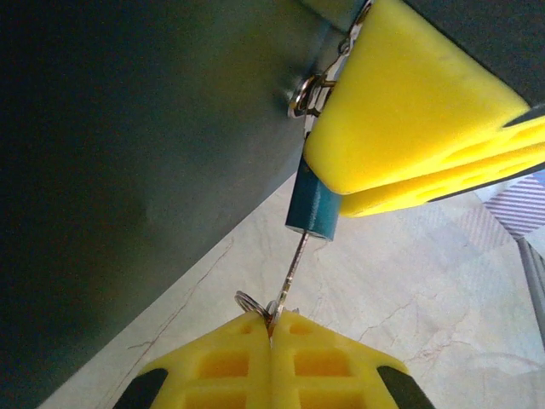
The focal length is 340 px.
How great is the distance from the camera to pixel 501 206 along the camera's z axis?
0.603 metres

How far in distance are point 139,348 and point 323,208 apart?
0.074 m

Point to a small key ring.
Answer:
(249, 300)

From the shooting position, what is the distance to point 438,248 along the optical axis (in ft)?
1.028

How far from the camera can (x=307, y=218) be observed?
79mm

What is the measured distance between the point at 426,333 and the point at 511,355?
124 millimetres

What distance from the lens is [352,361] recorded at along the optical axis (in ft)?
0.215

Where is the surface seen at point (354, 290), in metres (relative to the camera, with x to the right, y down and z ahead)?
(0.050, 0.049, 0.193)

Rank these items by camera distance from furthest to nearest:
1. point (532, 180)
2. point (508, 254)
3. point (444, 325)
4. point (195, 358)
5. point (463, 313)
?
point (532, 180) → point (508, 254) → point (463, 313) → point (444, 325) → point (195, 358)

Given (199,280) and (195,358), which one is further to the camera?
(199,280)

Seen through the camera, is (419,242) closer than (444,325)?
No

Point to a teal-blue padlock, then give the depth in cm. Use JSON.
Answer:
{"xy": [313, 207], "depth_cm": 7.9}

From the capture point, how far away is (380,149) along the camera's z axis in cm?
6.8

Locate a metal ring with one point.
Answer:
(306, 95)

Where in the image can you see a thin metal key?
(294, 264)

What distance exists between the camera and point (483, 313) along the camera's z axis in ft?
0.947

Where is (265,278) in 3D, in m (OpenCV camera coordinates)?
(-0.001, 0.034, 0.156)

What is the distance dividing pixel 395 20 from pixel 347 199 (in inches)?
1.78

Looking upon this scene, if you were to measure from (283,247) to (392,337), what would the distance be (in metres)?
0.084

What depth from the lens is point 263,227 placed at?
17.5 centimetres

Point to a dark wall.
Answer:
(127, 170)

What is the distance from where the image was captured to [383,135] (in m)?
0.067
